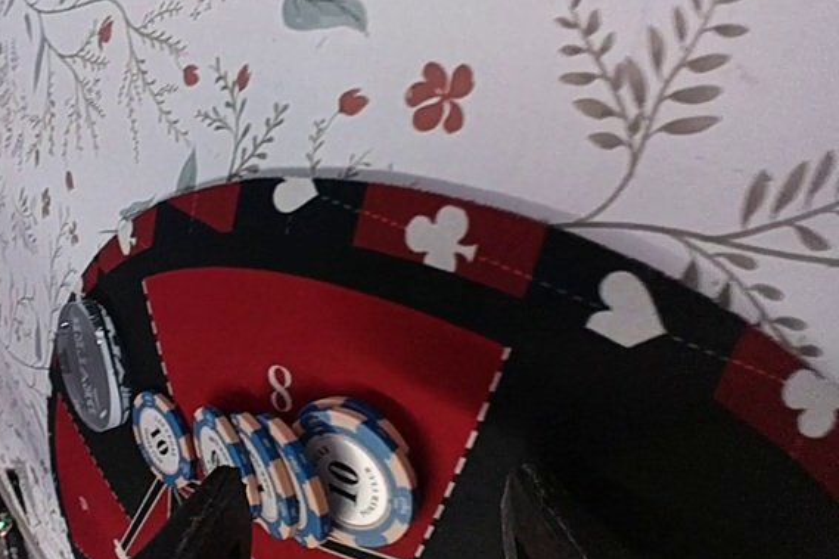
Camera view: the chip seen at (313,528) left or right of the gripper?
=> Looks like left.
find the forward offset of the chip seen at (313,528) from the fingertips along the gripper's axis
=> That'd be 0.7 cm.
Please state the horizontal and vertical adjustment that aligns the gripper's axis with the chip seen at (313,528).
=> It's 1.5 cm to the left and 2.8 cm down.
